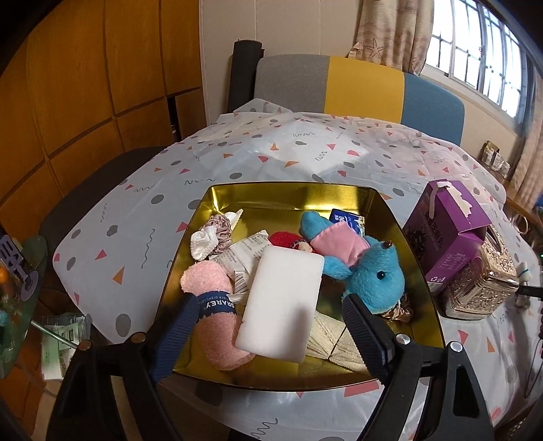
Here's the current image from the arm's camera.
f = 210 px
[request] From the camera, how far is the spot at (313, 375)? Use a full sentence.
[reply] Seen from the camera, the spot at (313, 375) lies at a depth of 169 millimeters.
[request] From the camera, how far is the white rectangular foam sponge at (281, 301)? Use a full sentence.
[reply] Seen from the camera, the white rectangular foam sponge at (281, 301) lies at a depth of 170 millimeters.
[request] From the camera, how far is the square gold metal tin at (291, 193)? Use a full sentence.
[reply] Seen from the camera, the square gold metal tin at (291, 193) lies at a depth of 333 millimeters.
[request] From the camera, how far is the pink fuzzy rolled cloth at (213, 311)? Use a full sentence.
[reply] Seen from the camera, the pink fuzzy rolled cloth at (213, 311) lies at a depth of 183 millimeters.
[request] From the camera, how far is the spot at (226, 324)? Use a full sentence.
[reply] Seen from the camera, the spot at (226, 324) lies at a depth of 174 millimeters.
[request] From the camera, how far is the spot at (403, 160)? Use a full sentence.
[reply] Seen from the camera, the spot at (403, 160) lies at a depth of 574 millimeters.
